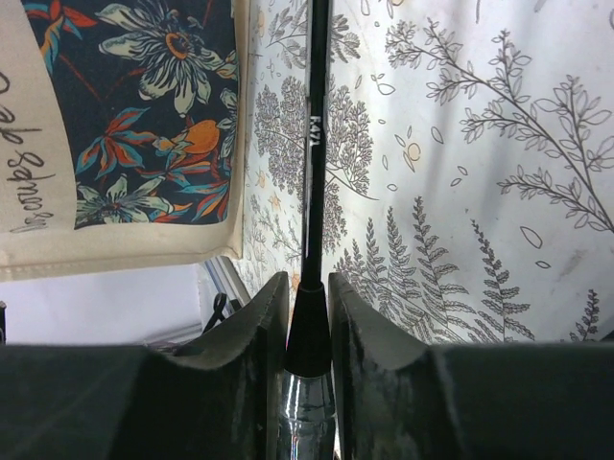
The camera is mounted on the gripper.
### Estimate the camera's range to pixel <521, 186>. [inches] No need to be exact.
around 5 in

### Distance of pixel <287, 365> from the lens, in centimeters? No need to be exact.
around 13 cm

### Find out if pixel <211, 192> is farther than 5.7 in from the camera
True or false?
true

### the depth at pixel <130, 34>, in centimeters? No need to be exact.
around 22 cm

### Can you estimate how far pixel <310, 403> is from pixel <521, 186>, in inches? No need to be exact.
around 4 in

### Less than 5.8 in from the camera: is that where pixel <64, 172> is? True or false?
false

